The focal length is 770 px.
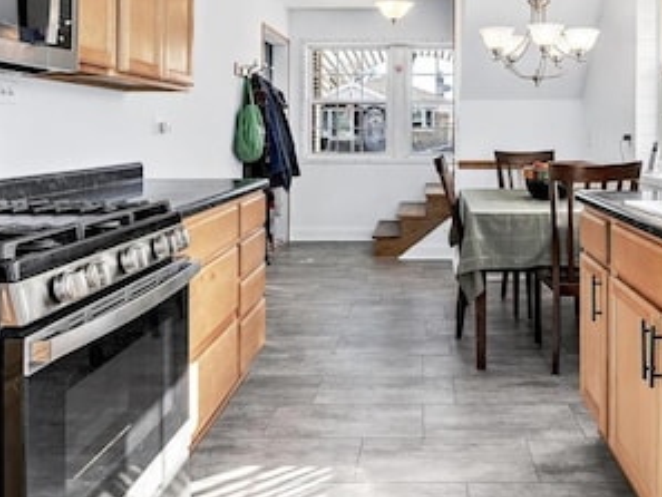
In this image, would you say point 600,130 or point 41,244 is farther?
point 600,130

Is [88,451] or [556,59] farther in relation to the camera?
[556,59]

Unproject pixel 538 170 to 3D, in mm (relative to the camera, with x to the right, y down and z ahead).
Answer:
(1193, -449, 4328)

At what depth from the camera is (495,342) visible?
409cm

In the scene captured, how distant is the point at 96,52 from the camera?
257 centimetres

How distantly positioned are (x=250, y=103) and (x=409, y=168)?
2.03 meters

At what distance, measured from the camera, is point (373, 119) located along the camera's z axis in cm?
781

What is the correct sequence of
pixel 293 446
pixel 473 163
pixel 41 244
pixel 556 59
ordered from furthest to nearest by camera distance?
pixel 473 163 > pixel 556 59 > pixel 293 446 > pixel 41 244

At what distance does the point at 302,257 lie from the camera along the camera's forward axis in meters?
6.86

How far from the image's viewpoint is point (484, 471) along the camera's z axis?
8.47 feet

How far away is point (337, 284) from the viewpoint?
5.68 metres

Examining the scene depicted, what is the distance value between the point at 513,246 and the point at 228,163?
9.91 feet

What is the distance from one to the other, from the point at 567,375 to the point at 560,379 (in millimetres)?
74

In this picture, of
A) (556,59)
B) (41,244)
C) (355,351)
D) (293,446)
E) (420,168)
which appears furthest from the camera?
(420,168)

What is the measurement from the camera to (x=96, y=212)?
6.56 ft

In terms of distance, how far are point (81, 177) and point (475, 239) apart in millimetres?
1771

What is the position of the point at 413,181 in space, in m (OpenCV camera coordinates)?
(0.84, -0.68, 7.72)

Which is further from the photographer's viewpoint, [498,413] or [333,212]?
[333,212]

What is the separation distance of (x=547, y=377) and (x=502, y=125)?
3209 millimetres

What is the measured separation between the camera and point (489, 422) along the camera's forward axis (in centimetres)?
299

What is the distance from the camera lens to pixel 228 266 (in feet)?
10.0

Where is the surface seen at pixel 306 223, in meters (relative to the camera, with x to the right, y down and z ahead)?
(-0.23, -0.27, 7.90)

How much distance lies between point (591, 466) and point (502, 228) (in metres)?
1.35
